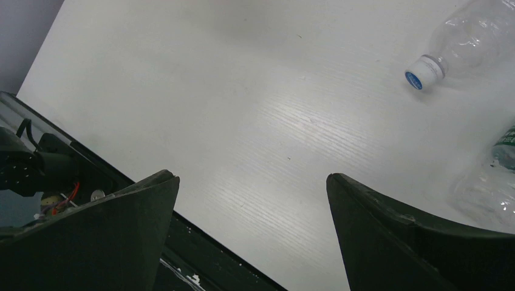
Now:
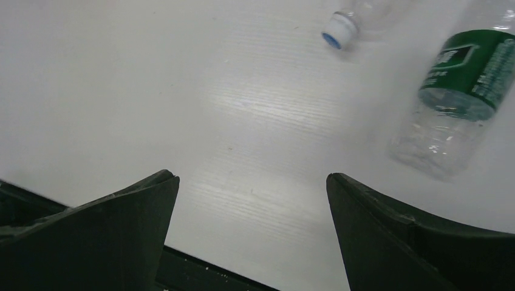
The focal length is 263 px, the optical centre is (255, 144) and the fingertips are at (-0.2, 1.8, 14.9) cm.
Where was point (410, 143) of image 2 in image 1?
[473, 194]
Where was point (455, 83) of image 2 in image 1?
out of view
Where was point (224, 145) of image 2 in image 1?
[283, 153]
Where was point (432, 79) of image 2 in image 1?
[509, 137]
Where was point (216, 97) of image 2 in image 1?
[286, 108]
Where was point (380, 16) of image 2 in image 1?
[467, 67]
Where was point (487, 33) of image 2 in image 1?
out of view
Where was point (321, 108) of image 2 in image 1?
[386, 141]
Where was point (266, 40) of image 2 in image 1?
[346, 66]
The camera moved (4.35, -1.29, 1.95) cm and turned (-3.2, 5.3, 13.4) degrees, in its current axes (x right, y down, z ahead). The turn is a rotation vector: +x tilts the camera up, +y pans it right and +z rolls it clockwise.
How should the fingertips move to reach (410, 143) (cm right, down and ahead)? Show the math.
Match in image 1: (473, 194)
Lens distortion: small
Without the rotation = (473, 194) rotated by (3.2, -5.3, -13.4) degrees = (438, 131)
Parallax in x = 438 − 410 = 28 px
Pixels from centre = 438 − 255 = 183 px
Depth = (focal length × move right − pixels from centre × move ahead) ÷ parallax = (263 × 4.35 − 183 × 1.95) ÷ 28 = (1144.05 − 356.85) ÷ 28 = 787.2 ÷ 28 = 28.1 cm
Right of the camera = (x − centre x) × depth ÷ focal length = (410 − 255) × 28.1 ÷ 263 = 16.6 cm
Down from the camera = (y − centre y) × depth ÷ focal length = (143 − 144) × 28.1 ÷ 263 = -0.1 cm
From the fingertips = (right, down, depth) − fingertips = (16.6, -0.1, 28.1) − (-0.2, 1.8, 14.9) = (16.8, -1.9, 13.2) cm
Between the fingers? no
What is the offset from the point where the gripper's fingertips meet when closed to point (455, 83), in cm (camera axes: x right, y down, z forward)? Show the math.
Match in image 1: out of view, so can't triangulate
Depth by eye ≈ 21.2 cm
Right of the camera ≈ 16.4 cm
Down from the camera ≈ -5.0 cm
From the fingertips = (right, down, depth) − fingertips = (16.4, -5.0, 21.2) − (-0.2, 1.8, 14.9) = (16.6, -6.8, 6.3) cm
Between the fingers? no
